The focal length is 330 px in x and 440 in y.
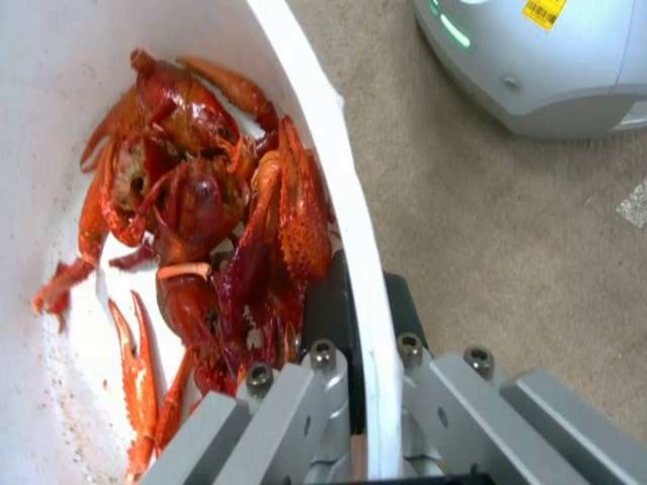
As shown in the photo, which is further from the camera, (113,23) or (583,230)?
(583,230)

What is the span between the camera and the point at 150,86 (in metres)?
0.182

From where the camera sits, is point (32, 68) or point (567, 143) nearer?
point (32, 68)

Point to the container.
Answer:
[323, 134]

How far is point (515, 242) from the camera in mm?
617

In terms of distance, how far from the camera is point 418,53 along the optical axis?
685mm

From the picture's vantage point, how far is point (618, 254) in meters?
0.563

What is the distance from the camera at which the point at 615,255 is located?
0.564 m

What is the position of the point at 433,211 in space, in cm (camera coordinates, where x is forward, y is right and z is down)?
(66.7, 22.3, -4.7)

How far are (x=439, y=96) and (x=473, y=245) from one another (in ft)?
0.772

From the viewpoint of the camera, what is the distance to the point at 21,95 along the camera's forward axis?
0.182m

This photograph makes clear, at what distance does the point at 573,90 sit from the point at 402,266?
1.155 ft

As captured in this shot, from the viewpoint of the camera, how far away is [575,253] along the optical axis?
58.4cm

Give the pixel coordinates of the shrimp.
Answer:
(202, 203)

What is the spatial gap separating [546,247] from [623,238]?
113mm

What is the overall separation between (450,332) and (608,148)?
0.365 metres

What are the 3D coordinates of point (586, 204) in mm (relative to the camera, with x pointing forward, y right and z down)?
(581, 469, -50)

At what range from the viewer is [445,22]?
50.5 cm

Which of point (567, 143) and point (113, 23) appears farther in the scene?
point (567, 143)
